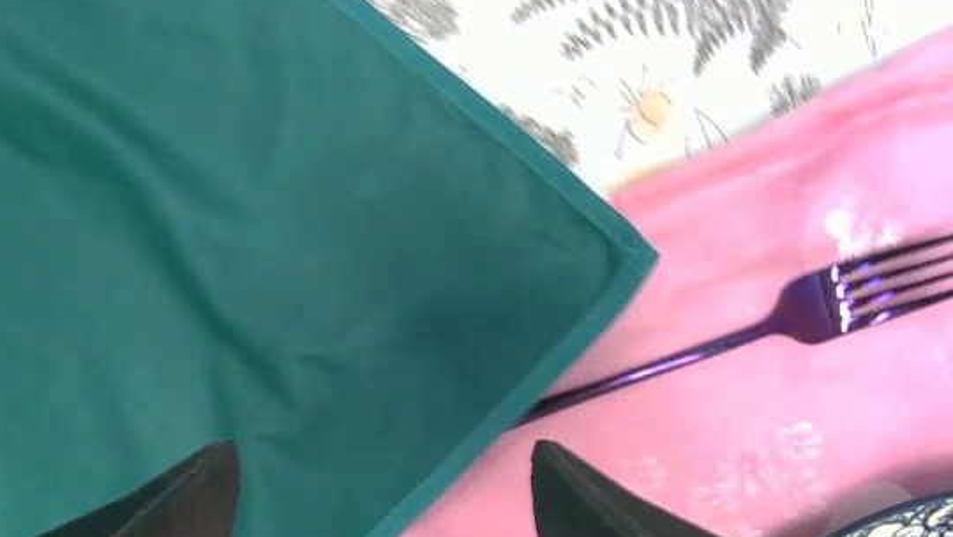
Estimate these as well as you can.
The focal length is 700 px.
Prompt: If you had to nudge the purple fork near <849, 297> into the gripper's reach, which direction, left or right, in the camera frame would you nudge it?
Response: left

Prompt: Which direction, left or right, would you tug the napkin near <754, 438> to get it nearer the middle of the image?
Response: left

